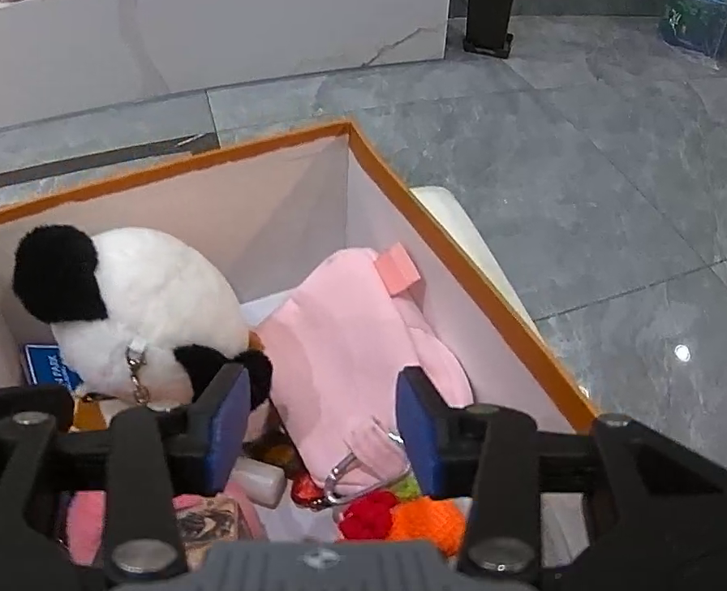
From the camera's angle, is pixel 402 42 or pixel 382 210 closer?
pixel 382 210

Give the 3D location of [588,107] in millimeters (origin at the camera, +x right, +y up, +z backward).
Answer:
(556, 445, -1366)

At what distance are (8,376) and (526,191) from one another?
1020 millimetres

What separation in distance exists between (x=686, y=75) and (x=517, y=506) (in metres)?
1.883

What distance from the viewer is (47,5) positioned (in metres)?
1.057

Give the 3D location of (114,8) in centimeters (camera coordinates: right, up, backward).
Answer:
(-53.0, 60.8, -112.1)

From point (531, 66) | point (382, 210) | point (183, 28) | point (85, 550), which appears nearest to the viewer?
point (85, 550)

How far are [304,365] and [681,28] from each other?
1919 mm

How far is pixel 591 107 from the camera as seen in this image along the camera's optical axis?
1.367m

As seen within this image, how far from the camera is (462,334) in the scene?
0.879 ft

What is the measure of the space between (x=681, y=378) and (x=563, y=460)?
883mm

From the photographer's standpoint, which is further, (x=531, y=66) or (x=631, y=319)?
(x=531, y=66)

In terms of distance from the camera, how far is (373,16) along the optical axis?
4.399 ft

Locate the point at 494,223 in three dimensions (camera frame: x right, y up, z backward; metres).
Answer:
(0.233, 0.124, -1.060)

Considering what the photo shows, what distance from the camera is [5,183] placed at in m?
1.091

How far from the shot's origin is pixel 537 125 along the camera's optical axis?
1.292 meters

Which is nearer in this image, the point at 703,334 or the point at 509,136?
the point at 703,334

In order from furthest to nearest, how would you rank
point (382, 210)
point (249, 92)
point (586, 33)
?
point (586, 33) > point (249, 92) > point (382, 210)

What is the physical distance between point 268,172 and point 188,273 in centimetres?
9.9

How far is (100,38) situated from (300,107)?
0.481m

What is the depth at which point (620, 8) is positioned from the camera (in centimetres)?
182.3

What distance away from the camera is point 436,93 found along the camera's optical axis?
1369 mm

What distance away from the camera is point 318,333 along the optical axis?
0.961 feet
